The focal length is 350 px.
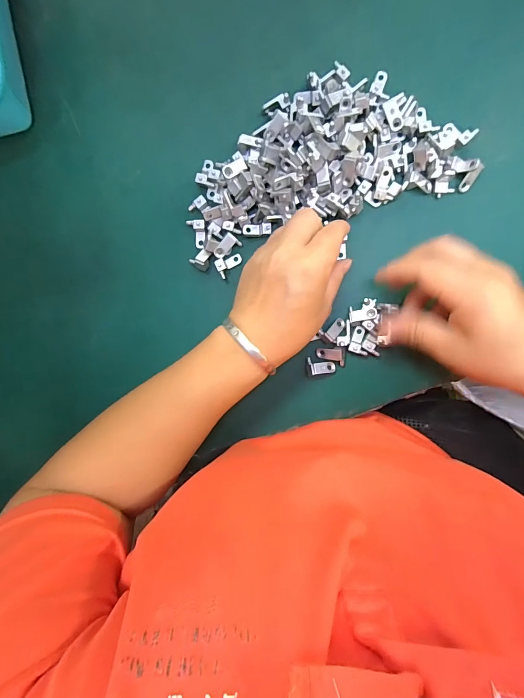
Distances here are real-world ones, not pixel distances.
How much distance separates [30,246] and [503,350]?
398 mm

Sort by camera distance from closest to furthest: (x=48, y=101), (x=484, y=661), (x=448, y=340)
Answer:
(x=484, y=661) → (x=448, y=340) → (x=48, y=101)

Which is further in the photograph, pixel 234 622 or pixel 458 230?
pixel 458 230

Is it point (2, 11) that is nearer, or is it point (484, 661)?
point (484, 661)

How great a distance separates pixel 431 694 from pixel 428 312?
0.226 metres

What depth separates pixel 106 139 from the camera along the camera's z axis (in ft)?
1.040

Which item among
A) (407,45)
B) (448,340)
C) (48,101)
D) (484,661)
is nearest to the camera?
(484,661)

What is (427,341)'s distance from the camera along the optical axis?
0.247 m

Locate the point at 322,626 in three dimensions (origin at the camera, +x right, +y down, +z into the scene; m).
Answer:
(0.026, 0.118, 0.148)

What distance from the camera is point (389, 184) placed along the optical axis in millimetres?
288

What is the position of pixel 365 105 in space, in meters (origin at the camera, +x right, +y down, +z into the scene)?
(0.082, -0.192, 0.275)

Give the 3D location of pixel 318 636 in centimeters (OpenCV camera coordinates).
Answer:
(2.4, 12.0, 14.5)

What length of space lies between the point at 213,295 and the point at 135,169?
135 millimetres

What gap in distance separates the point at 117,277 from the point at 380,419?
0.281m

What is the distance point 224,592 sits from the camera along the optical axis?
0.515ft

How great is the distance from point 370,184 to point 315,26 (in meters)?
0.138

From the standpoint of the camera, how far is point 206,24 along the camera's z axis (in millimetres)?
295

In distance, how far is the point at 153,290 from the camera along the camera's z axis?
1.075 ft

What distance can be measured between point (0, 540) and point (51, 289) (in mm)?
218

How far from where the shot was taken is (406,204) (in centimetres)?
29.4

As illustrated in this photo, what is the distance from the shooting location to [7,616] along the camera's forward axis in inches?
6.15

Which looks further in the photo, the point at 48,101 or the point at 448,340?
the point at 48,101

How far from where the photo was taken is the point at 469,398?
0.391 m
